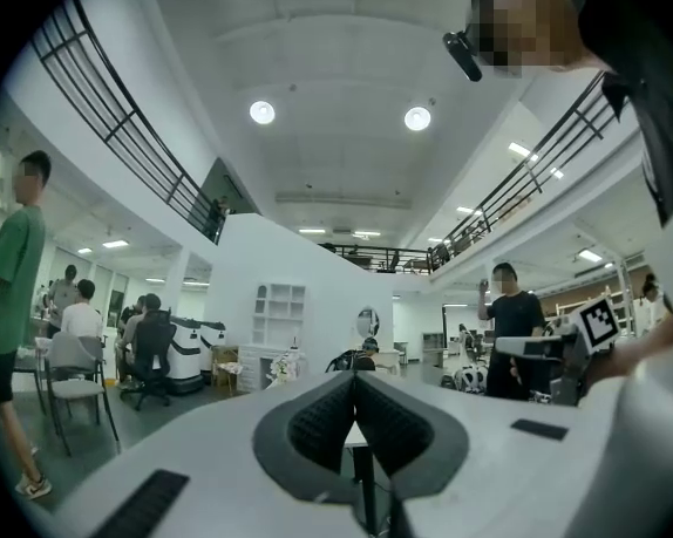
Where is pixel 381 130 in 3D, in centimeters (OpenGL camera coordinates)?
(116.7, 388.3, -418.4)

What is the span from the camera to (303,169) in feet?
19.045

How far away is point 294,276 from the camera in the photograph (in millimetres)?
3570

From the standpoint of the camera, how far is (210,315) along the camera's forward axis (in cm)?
329.4

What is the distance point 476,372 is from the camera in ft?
7.226

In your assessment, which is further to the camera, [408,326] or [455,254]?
[408,326]

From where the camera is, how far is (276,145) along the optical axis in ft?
16.130

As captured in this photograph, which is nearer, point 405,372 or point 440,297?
point 405,372

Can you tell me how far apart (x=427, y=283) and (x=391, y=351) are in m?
3.187

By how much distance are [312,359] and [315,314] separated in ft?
2.768

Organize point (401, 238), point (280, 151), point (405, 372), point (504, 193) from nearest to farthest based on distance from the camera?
point (504, 193)
point (405, 372)
point (280, 151)
point (401, 238)

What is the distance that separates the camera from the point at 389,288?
3524 mm

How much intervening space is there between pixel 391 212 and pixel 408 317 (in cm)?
434.2

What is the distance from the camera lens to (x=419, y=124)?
110.19 inches

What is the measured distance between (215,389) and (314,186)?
674.8 cm

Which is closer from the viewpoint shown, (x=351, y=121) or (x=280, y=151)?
(x=351, y=121)

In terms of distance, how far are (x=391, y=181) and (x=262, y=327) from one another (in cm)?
602.5

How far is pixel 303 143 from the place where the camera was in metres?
4.843

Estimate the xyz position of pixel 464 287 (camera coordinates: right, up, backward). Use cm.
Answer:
(417.4, -56.5, -490.1)

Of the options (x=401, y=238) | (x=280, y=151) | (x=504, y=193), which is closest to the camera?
(x=504, y=193)

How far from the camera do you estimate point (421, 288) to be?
199.59 inches

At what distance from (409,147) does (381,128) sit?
1.024m

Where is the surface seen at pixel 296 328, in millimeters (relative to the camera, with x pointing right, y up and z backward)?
(-742, -1071, -3066)
